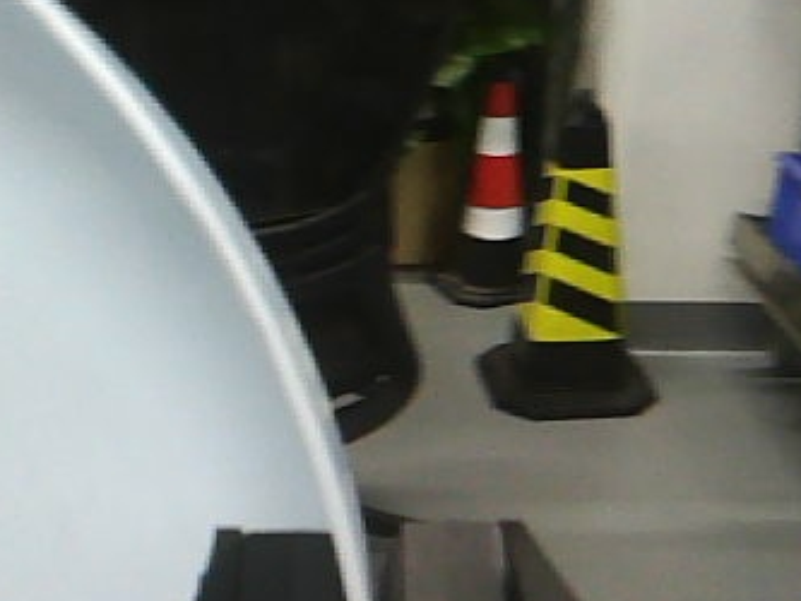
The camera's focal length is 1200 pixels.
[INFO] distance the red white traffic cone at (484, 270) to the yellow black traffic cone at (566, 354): 55.9 centimeters
